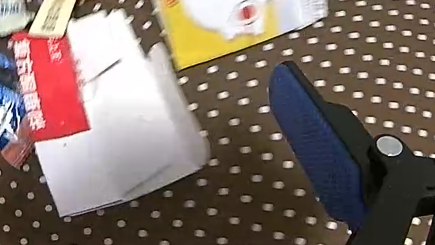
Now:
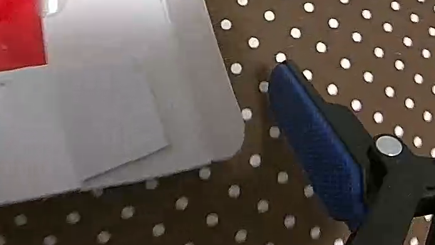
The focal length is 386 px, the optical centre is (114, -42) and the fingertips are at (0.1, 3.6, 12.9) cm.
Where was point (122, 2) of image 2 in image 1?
[131, 84]
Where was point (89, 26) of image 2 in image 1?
[113, 102]
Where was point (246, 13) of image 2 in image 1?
[215, 77]
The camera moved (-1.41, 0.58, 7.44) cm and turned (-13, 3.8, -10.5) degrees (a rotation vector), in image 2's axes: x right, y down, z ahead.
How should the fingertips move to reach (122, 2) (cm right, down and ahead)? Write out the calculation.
Match in image 1: (131, 84)
Lens distortion: small
Corrected for the turn = (131, 84) rotated by (13, -3.8, 10.5) degrees = (91, -9)
Disparity in x = 91 - 122 = -31 px
Pixels from centre = 91 - 114 = -23 px
Depth = (focal length · move right - pixels from centre · move ahead) / disparity = (386 · (-1.41) - (-23) · 7.44) / (-31) = (-544.26 - (-171.12)) / (-31) = -373.14 / (-31) = 12.0 cm
Right of the camera = (x - centre x) · depth / focal length = (122 - 114) · 12.0 / 386 = 0.2 cm
Down from the camera = (y - centre y) · depth / focal length = (2 - (-42)) · 12.0 / 386 = 1.4 cm
Offset = (right, down, depth) - fingertips = (0.2, 1.4, 12.0) - (0.1, 3.6, 12.9) = (0.1, -2.2, -0.9) cm
Between the fingers? no
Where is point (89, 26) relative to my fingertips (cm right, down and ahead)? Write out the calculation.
Match in image 1: (113, 102)
Lens distortion: too large to triangulate
Estimated depth ≈ 11.1 cm
Right of the camera = (x - centre x) · depth / focal length = (89 - 114) · 11.1 / 386 = -0.7 cm
Down from the camera = (y - centre y) · depth / focal length = (26 - (-42)) · 11.1 / 386 = 2.0 cm
Offset = (right, down, depth) - fingertips = (-0.7, 2.0, 11.1) - (0.1, 3.6, 12.9) = (-0.8, -1.6, -1.8) cm
Between the fingers? no
